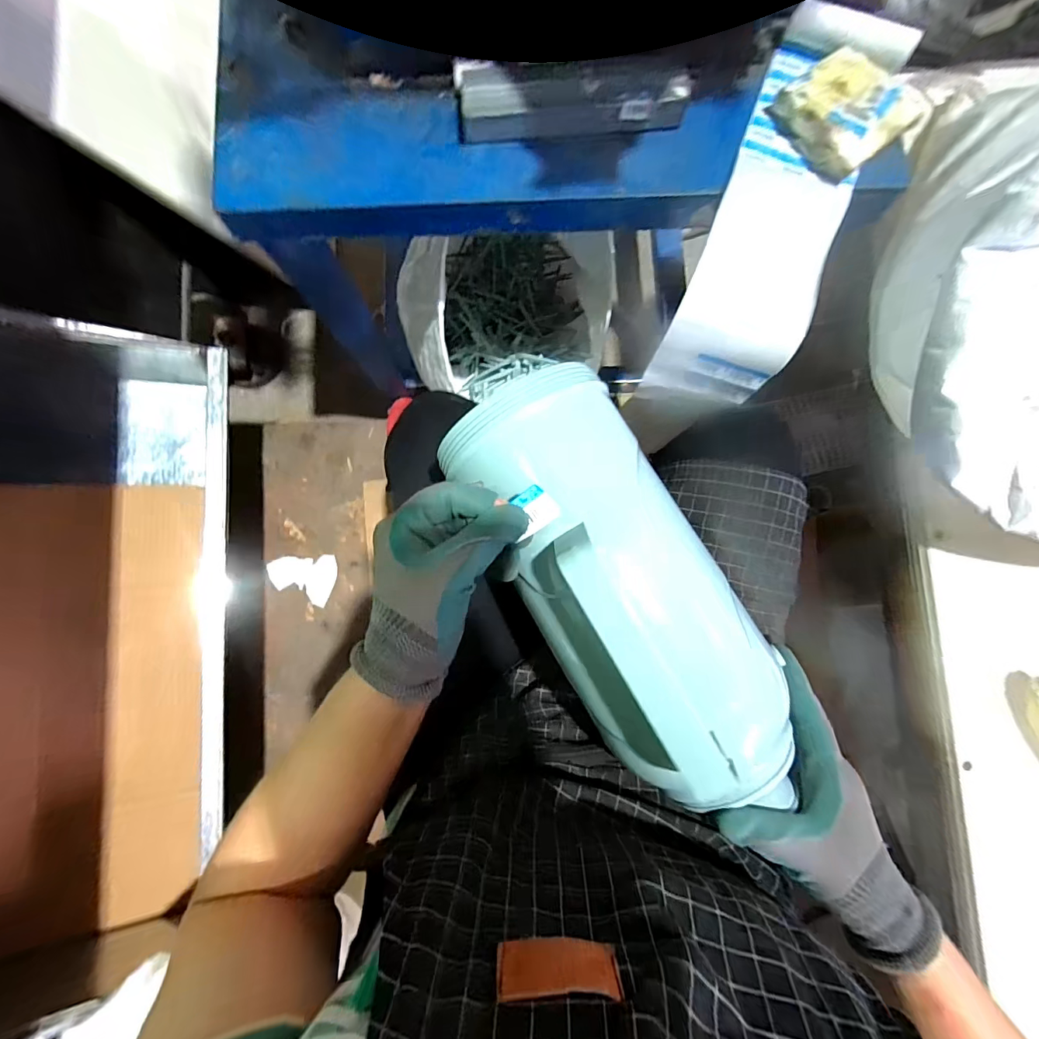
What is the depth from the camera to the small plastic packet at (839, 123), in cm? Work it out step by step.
Opposite edges: (809, 168), (914, 87)
Real size parallel to the image plane ~ 12.0 cm
Apparent size = sqrt((914 - 809)**2 + (168 - 87)**2) = 133 px
Focal length ~ 440 px
Depth = focal length * real size / apparent size = 440 * 12.0 / 133 = 39.7 cm
